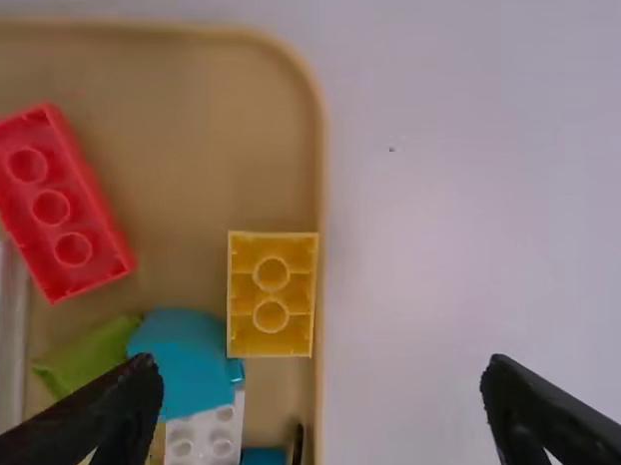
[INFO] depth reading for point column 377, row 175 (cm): 16.5
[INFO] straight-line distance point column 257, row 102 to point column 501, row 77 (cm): 10.3
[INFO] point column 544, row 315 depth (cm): 18.6
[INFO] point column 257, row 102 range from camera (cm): 15.2
